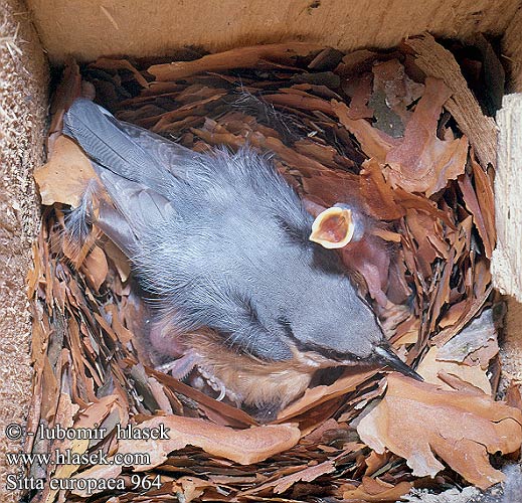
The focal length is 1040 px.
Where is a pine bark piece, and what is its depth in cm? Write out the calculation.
Position in the image: (211, 440)
Edges: (123, 440), (298, 440)
Apparent size = 298 - 123 = 175 px
Actual size ≈ 5.3 cm
Depth = focal length · actual size / apparent size = 1040 · 5.3 / 175 = 31.5 cm
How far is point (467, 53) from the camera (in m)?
0.340
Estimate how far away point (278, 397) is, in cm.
34.8
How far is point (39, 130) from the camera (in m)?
0.333
